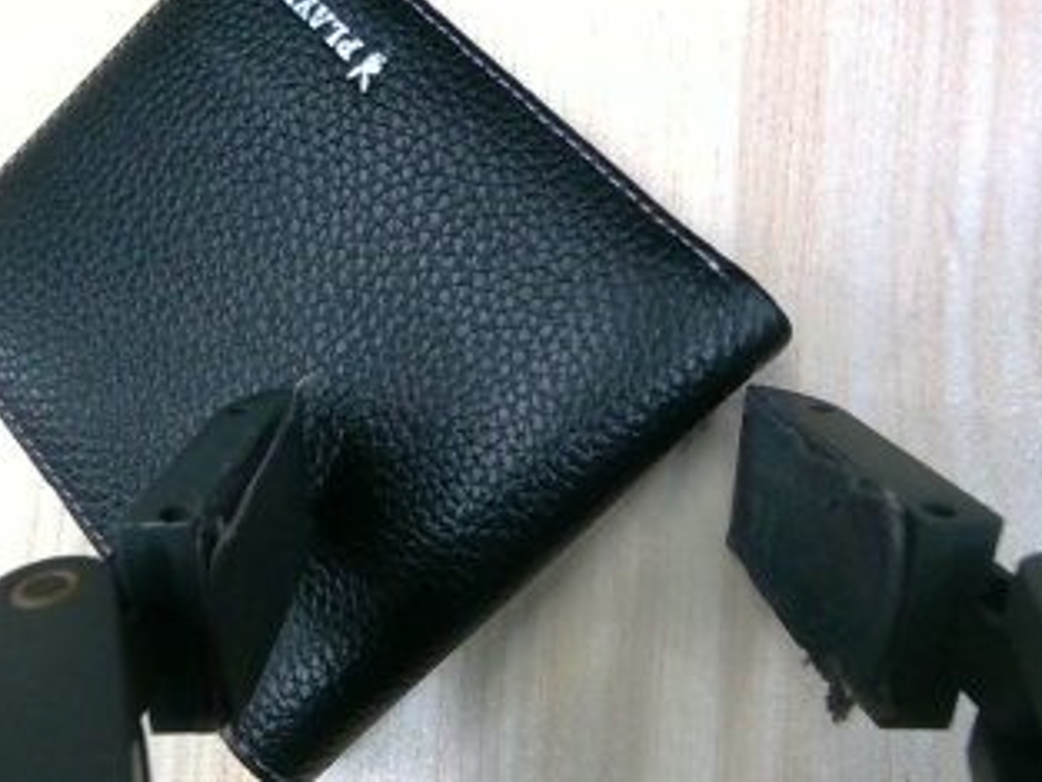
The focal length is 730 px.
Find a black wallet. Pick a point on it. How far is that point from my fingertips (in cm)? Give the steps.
Where the fingertips would meet: pixel (528, 431), depth ≈ 11.4 cm
Black wallet: pixel (301, 204), depth ≈ 11.2 cm
Forward = object depth - fingertip depth = 11.2 - 11.4 = -0.2 cm
Right of the fingertips ≈ -3.5 cm
Down from the fingertips ≈ -3.5 cm
Distance = sqrt(forward^2 + right^2 + down^2) = sqrt((-0.2)^2 + (-3.5)^2 + (-3.5)^2) = 5.0 cm
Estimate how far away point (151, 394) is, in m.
0.113
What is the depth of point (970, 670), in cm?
6.3
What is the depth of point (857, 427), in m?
0.078
